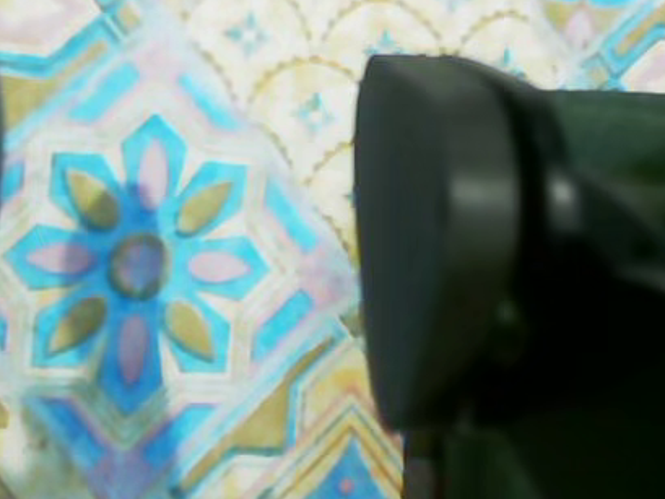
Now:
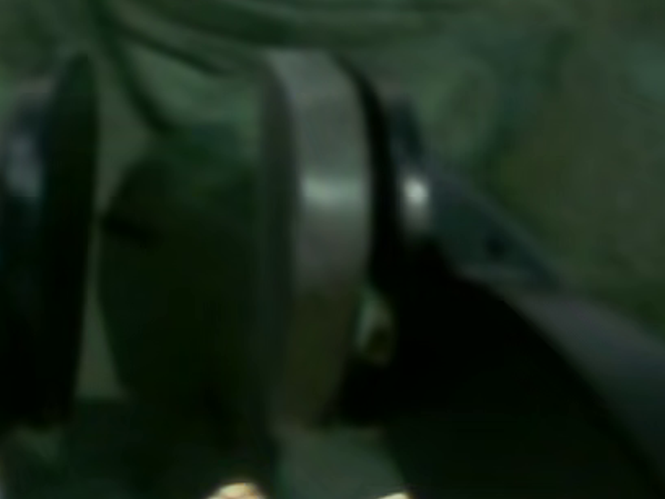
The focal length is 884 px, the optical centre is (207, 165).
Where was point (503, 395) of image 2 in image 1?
on the gripper
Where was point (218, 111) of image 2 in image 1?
out of view
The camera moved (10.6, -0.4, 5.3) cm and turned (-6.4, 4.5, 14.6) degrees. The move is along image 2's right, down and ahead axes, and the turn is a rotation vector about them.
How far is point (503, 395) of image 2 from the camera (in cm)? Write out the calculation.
Same point in image 1: it moves with the camera, so can't triangulate
Depth by eye ≈ 7.9 cm
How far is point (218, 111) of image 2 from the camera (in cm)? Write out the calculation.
Same point in image 1: out of view, so can't triangulate
Depth by eye ≈ 19.1 cm
